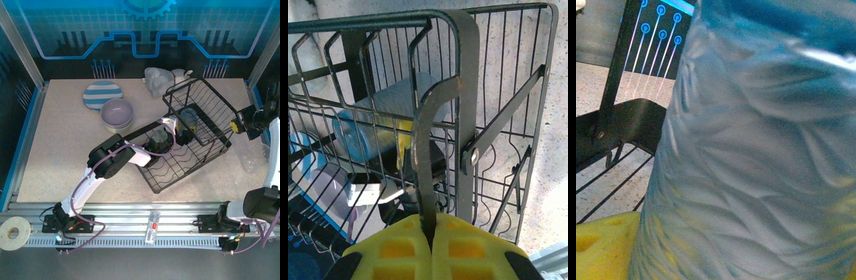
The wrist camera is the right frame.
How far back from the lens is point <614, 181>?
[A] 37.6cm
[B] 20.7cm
[B] 20.7cm
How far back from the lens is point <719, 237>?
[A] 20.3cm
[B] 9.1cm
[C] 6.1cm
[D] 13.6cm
[C] 6.1cm
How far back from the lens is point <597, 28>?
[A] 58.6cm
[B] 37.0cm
[B] 37.0cm
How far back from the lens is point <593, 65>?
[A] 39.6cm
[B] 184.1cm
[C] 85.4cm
[A] 39.6cm
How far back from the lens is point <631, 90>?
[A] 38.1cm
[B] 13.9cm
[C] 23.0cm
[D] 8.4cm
[A] 38.1cm
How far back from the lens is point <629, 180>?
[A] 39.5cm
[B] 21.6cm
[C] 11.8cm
[B] 21.6cm
